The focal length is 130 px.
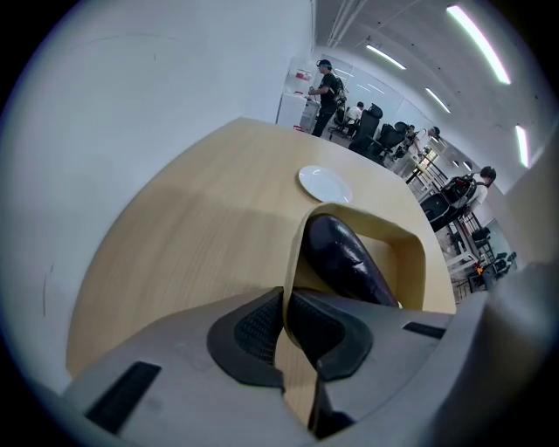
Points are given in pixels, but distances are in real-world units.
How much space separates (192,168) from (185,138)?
12.6 centimetres

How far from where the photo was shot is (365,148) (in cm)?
158.3

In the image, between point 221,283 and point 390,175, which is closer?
point 221,283

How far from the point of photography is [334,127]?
3.46 metres

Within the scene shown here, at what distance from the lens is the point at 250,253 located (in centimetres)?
19.8

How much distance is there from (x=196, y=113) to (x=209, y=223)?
1.192 ft

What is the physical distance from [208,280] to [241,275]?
0.05m

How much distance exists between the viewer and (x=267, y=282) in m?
0.18

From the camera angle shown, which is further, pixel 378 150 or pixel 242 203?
pixel 378 150

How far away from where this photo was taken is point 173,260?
0.529ft

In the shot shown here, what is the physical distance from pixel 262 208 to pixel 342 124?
4547 mm

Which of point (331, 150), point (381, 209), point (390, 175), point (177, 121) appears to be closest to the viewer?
point (177, 121)

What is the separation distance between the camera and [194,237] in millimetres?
189

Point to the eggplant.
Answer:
(345,257)

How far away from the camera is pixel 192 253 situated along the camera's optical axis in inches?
6.91

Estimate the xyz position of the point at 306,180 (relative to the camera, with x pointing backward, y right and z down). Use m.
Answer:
(-0.322, 0.062, -0.110)

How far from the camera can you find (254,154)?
35.4 cm

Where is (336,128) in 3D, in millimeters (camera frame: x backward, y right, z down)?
(-3448, 1727, -2992)
